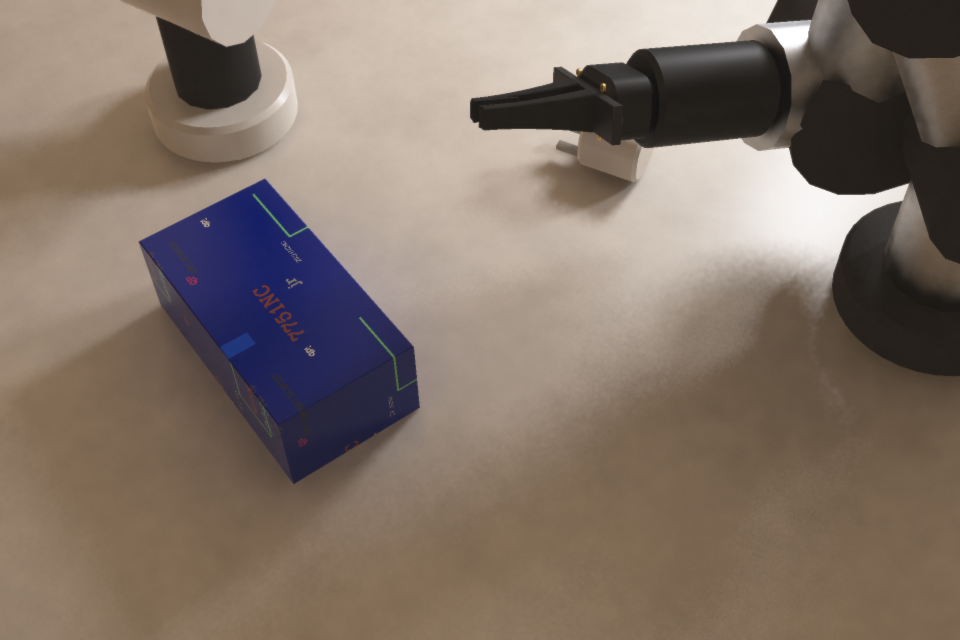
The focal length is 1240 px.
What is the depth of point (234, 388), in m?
0.751
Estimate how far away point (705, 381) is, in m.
0.786
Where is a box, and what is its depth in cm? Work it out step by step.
Position in the image: (283, 328)
Endpoints: (201, 210), (370, 437)
Apparent size = sqrt((370 - 201)**2 + (437 - 210)**2) = 283 px
Actual size ~ 18.4 cm
Depth = focal length * actual size / apparent size = 1240 * 18.4 / 283 = 80.6 cm
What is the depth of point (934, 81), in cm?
63.4
